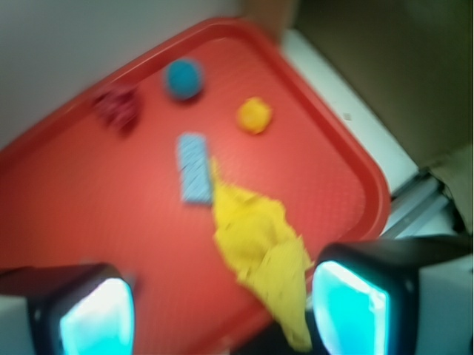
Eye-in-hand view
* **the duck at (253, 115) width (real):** 3.4 centimetres
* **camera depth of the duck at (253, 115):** 25.1 centimetres
